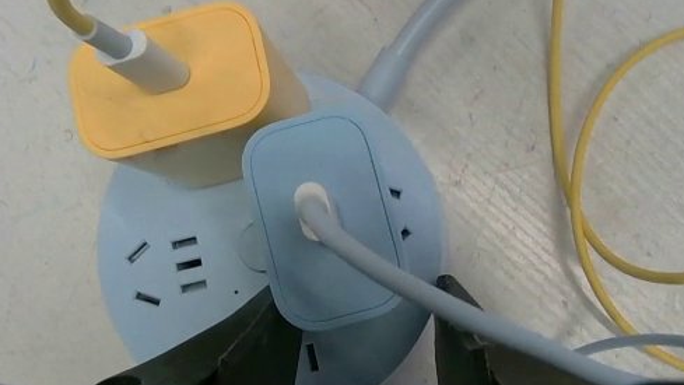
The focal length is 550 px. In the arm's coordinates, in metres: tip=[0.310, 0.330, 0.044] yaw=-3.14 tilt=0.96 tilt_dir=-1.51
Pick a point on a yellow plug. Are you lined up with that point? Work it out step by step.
Yellow plug: pixel (188, 133)
Going straight down, the gripper lands at: (368, 287)
Error right in the picture ≈ -0.035 m
Error up in the picture ≈ 0.035 m
Picture right, in the arm's axes = (cos(yaw), sin(yaw)) = (cos(-3.14), sin(-3.14)) = (-1.000, -0.002)
Picture up, in the arm's axes = (-sin(yaw), cos(yaw)) = (0.002, -1.000)
Move = error right · picture right + error up · picture up = -0.035 · (-1.000, -0.002) + 0.035 · (0.002, -1.000) = (0.035, -0.035) m
New position = tip + move = (0.310, 0.330) + (0.035, -0.035) = (0.345, 0.295) m
Length of the move = √(0.035² + (-0.035)²) = 0.049 m
Lined up (within 0.02 m)? 0.049 ≥ 0.02, so no
